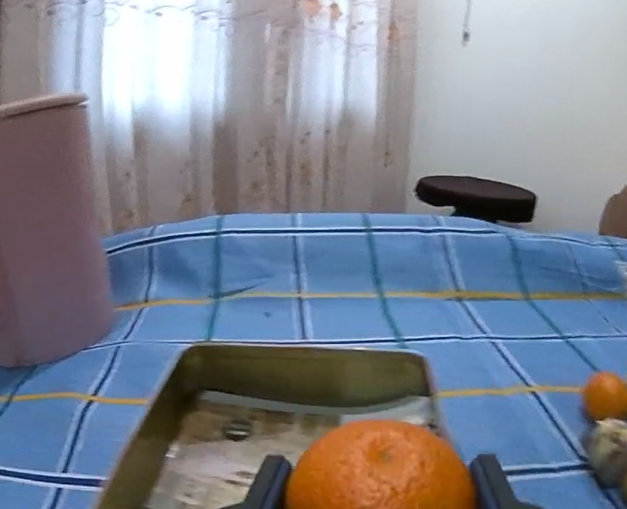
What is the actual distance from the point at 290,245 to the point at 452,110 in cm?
234.9

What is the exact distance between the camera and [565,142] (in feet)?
7.399

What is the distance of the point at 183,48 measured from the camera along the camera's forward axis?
1.190m

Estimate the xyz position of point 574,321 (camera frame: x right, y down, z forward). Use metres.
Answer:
(0.256, 0.058, 0.399)

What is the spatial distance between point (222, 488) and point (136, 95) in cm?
117.1

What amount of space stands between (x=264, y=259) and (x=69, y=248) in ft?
0.633

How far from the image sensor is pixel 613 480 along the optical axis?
191 millimetres

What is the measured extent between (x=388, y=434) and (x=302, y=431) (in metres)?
0.172

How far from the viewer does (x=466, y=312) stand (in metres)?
0.414

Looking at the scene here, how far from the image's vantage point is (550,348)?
0.351 meters

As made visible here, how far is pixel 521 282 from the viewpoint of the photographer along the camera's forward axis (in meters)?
0.452

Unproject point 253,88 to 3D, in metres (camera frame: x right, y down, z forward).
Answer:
(-0.199, -0.535, 1.406)

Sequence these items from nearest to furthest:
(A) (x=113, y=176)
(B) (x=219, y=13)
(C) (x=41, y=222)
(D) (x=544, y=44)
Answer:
1. (C) (x=41, y=222)
2. (A) (x=113, y=176)
3. (B) (x=219, y=13)
4. (D) (x=544, y=44)

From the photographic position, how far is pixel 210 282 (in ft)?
1.482

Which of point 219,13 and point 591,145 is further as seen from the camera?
point 591,145

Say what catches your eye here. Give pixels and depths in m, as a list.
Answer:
- pink jug [16,242]: 0.313 m
- open tin [152,430]: 0.218 m

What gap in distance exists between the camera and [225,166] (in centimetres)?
146.2

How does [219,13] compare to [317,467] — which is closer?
[317,467]
